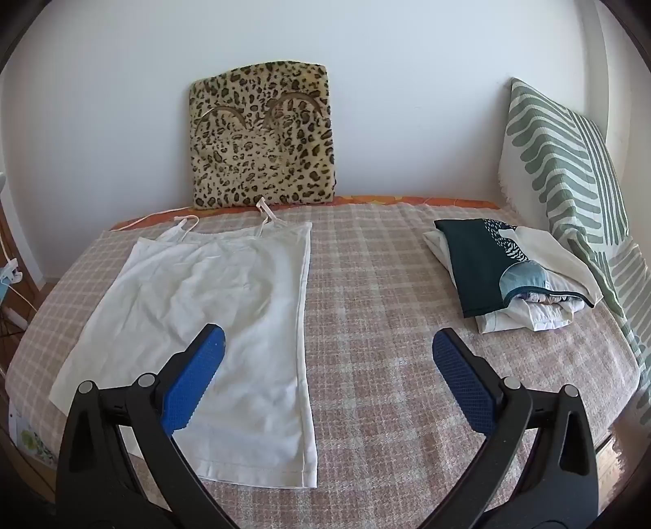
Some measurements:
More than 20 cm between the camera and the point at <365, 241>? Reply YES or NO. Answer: YES
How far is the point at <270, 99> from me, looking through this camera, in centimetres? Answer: The point at <270, 99> sits about 49.2 cm away.
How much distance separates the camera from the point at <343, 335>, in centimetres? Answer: 26.7 cm or so.
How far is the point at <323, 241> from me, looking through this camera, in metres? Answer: Estimated at 0.424 m.
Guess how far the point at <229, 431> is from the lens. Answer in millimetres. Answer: Roughly 171 mm from the viewpoint.
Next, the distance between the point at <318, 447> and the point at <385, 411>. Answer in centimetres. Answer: Approximately 6.8 cm.
